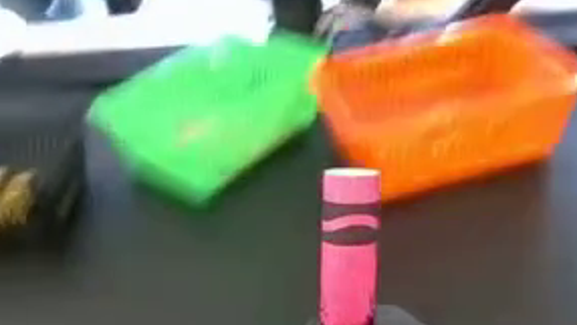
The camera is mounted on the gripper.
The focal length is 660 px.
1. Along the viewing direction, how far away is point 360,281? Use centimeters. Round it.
roughly 10 cm
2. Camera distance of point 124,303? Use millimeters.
roughly 385 mm
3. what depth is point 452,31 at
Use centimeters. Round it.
roughly 49 cm
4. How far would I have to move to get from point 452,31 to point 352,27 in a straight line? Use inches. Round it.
roughly 5 in
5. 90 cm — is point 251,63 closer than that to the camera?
yes
